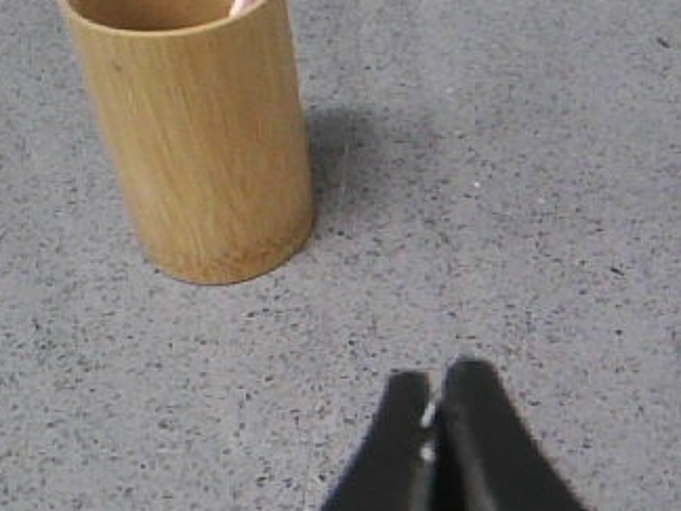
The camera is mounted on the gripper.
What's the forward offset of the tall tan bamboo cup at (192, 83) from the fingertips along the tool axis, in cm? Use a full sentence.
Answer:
For the fingertips to be even with the tall tan bamboo cup at (192, 83), the arm must advance 25.3 centimetres.
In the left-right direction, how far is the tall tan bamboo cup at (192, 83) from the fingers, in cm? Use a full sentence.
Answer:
Centering the tool tip on the tall tan bamboo cup at (192, 83) calls for a sideways translation of 9.0 centimetres to the left.
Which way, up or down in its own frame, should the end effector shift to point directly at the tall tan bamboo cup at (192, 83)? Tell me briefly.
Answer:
Move the gripper down.
